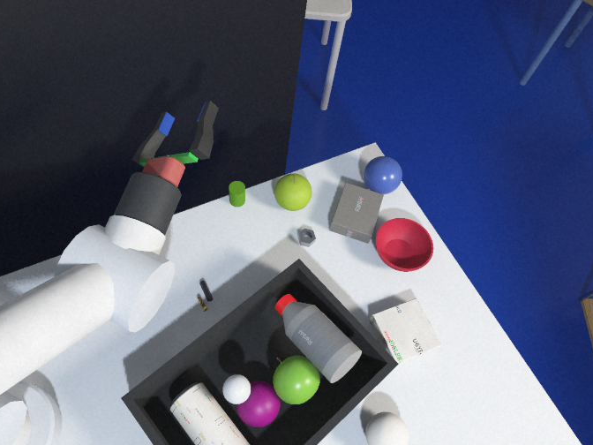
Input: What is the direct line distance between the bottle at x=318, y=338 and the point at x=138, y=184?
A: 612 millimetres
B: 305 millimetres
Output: B
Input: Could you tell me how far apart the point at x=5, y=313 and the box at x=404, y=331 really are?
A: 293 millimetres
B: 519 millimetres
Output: B
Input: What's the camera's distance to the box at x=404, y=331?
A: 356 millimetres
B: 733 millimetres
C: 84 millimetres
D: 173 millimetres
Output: B
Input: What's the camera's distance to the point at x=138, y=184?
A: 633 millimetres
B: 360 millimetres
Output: A
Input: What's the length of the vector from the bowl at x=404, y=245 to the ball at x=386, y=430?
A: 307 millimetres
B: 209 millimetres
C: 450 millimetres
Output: A
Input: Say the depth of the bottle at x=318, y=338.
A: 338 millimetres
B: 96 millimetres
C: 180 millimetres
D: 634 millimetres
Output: D
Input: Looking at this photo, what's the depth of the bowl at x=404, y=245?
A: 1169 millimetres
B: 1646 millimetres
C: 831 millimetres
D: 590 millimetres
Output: C
